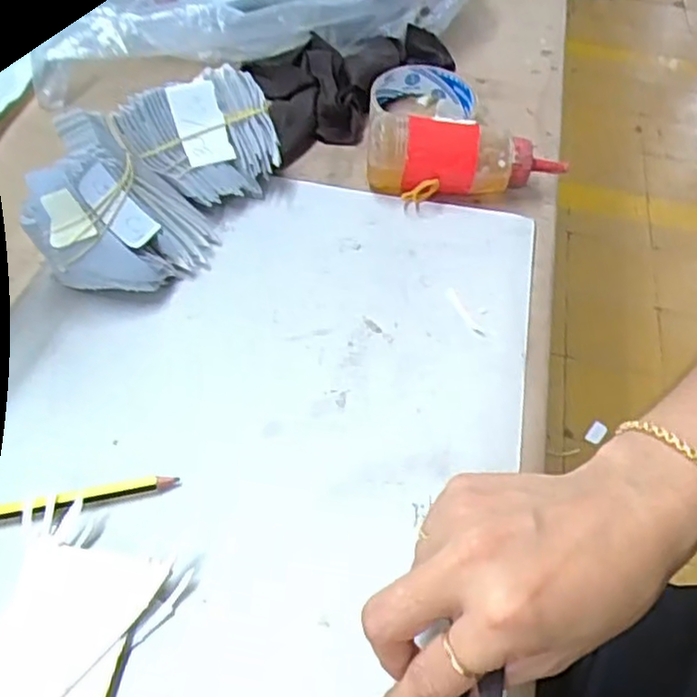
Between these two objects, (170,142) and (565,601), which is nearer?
(565,601)

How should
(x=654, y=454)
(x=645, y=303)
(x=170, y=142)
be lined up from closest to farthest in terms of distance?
1. (x=654, y=454)
2. (x=170, y=142)
3. (x=645, y=303)

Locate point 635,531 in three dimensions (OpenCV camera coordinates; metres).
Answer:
(0.108, 0.069, 0.264)

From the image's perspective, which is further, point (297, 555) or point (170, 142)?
point (170, 142)

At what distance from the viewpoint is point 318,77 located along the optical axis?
542mm

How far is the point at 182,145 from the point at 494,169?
0.209 metres

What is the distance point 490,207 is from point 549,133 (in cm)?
12.0

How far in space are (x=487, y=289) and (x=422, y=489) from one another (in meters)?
0.154

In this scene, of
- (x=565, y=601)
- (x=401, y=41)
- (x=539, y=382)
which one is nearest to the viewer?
(x=565, y=601)

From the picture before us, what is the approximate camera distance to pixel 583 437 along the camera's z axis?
1312mm

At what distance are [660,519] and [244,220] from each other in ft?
1.050

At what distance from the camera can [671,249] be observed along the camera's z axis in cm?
165.4

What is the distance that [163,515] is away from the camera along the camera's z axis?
33.3 centimetres

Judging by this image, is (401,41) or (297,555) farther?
(401,41)

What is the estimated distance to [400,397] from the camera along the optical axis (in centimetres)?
39.2

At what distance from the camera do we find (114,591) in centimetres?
30.2

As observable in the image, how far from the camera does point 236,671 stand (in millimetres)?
298

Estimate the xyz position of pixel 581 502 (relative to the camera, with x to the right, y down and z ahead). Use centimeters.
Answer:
(9.0, 5.9, 27.2)

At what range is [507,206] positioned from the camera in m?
0.502

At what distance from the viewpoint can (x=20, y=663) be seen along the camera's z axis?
284mm

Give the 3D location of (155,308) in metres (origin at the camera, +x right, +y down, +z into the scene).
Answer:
(-0.116, -0.024, 0.423)

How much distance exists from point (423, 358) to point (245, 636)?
0.182m

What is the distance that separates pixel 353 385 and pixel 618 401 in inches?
42.87
